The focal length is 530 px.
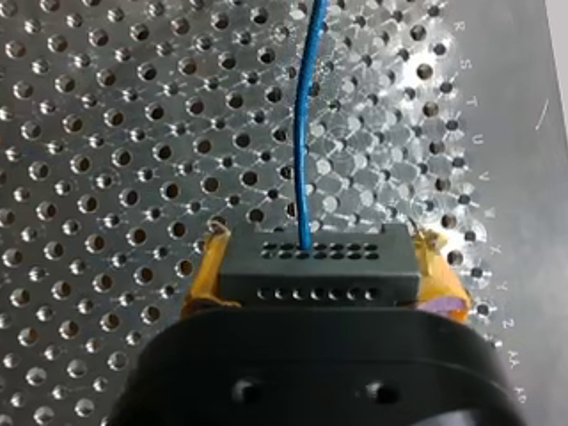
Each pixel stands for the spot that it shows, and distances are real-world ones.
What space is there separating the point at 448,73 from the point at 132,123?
0.536 feet

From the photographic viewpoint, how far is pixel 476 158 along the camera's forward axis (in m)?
0.276

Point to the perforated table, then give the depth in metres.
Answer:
[77, 134], 0.270 metres

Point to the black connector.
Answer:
(316, 261)

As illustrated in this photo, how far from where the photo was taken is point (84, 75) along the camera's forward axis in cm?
27.0

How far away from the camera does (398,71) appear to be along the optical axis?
0.899 ft

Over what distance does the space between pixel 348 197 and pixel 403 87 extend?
0.210 feet

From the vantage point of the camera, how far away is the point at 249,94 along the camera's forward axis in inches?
10.71

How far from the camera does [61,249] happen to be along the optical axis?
0.272 metres

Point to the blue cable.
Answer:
[299, 134]

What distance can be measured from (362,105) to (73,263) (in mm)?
166

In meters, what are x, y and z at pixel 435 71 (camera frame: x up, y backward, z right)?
(0.074, -0.275, 0.079)

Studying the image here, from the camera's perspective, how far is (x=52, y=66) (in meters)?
0.270

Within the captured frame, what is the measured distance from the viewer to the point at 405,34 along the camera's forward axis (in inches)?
10.79

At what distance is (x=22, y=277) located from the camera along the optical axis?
271 mm

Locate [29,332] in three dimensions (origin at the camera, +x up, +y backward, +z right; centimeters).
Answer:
(-5.9, -27.2, -12.5)

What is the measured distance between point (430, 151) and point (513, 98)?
5.3 cm
